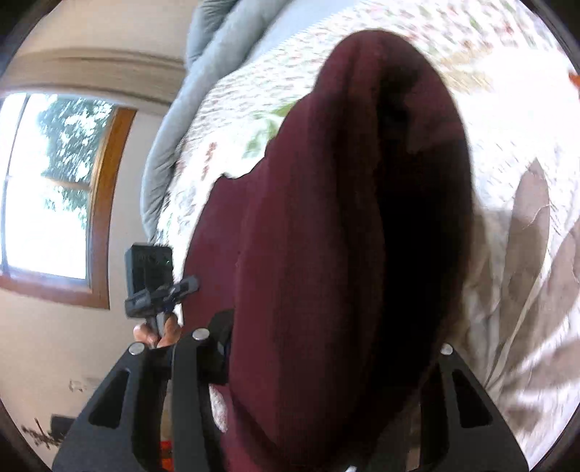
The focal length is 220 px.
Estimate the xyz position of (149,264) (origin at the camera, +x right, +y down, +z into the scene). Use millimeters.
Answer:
(-181, 32, 241)

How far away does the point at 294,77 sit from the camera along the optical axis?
28.7 cm

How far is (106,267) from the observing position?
1.096 meters

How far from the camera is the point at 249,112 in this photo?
0.372 meters

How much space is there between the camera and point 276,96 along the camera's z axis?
31.7 centimetres

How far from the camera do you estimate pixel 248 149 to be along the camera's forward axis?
0.348 m

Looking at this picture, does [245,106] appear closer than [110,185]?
Yes

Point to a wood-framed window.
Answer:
[54, 196]

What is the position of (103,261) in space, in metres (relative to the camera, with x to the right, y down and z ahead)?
(-1.259, 0.153, 1.080)

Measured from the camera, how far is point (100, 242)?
1.047 m

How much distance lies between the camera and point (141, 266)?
22.9 cm

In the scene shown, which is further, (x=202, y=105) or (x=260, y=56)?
(x=202, y=105)

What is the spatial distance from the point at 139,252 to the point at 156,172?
0.578 metres

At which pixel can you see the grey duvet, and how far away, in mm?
(170, 152), 623 mm

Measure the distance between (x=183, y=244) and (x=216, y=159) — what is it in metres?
0.245

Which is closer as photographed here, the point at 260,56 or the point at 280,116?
the point at 280,116

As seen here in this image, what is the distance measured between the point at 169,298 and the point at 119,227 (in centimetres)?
129.1

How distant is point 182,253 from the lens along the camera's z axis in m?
0.535

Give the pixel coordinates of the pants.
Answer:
(326, 236)

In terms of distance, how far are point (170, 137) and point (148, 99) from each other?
0.722 m
